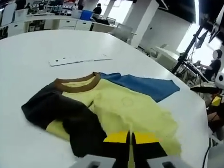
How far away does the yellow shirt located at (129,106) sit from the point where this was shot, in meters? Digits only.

0.244

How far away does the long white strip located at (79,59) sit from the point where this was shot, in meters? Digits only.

0.368

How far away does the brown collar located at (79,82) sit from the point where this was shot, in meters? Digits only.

0.260

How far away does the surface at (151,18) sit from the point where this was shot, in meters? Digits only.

3.537

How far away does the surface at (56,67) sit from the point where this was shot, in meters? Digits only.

0.292

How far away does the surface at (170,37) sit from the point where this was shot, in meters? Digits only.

3.674

